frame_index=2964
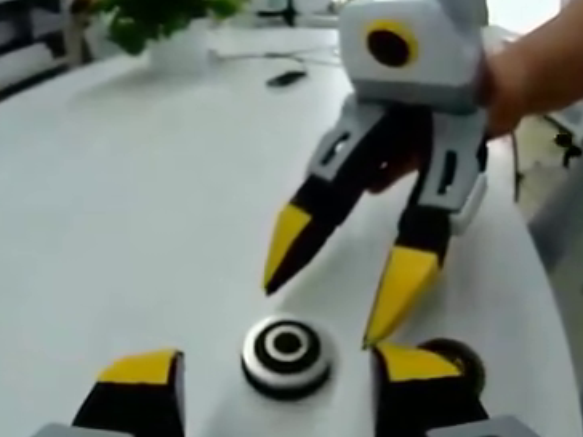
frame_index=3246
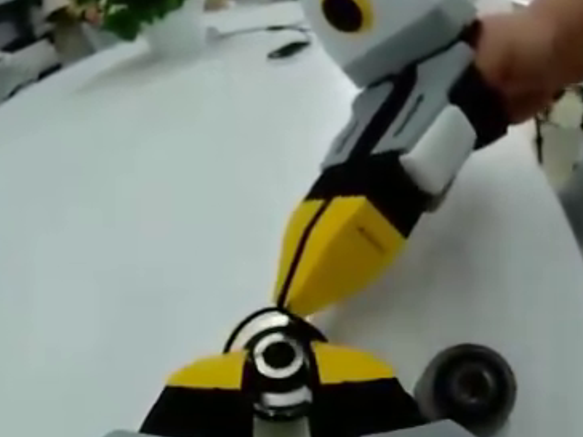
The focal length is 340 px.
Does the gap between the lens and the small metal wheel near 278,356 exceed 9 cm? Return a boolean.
True

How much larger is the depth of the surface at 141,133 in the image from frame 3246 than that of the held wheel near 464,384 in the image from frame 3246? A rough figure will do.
My estimate is 24 cm.

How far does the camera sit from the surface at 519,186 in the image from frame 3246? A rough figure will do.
Somewhere near 22 cm.

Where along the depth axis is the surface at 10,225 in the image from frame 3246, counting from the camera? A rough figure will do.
Roughly 23 cm.

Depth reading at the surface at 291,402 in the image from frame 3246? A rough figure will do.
Roughly 11 cm from the viewpoint.

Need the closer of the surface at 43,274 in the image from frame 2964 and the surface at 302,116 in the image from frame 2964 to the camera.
Looks like the surface at 43,274 in the image from frame 2964.

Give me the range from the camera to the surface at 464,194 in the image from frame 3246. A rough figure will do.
About 22 cm.

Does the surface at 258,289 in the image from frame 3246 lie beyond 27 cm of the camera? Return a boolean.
False

